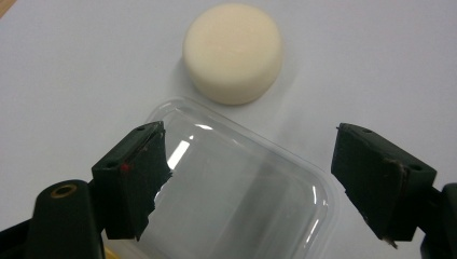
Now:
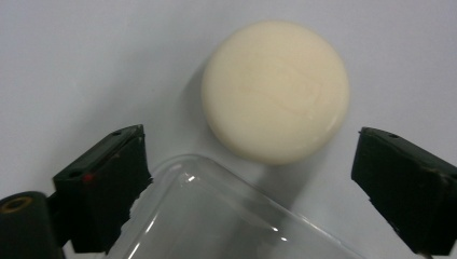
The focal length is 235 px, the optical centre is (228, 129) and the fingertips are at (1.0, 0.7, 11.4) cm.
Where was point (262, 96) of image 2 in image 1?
[219, 46]
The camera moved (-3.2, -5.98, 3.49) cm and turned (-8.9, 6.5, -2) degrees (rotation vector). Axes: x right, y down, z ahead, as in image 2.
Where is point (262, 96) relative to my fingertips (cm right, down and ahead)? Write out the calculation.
Same point in image 1: (219, 46)
Lens distortion: small
With the camera's turn undone = (219, 46) rotated by (8.9, -6.5, 2) degrees = (194, 0)
Shift in y = 0 - 96 = -96 px
Pixels from centre = 0 - 129 = -129 px
Depth = (focal length · move down - pixels from centre · move ahead) / shift = (235 · (-5.98) - (-129) · 3.49) / (-96) = (-1405.3 - (-450.21)) / (-96) = -955.09 / (-96) = 9.9 cm
Right of the camera = (x - centre x) · depth / focal length = (262 - 228) · 9.9 / 235 = 1.4 cm
Down from the camera = (y - centre y) · depth / focal length = (96 - 129) · 9.9 / 235 = -1.4 cm
Offset = (right, down, depth) - fingertips = (1.4, -1.4, 9.9) - (1.0, 0.7, 11.4) = (0.4, -2.1, -1.5) cm
Between the fingers? no
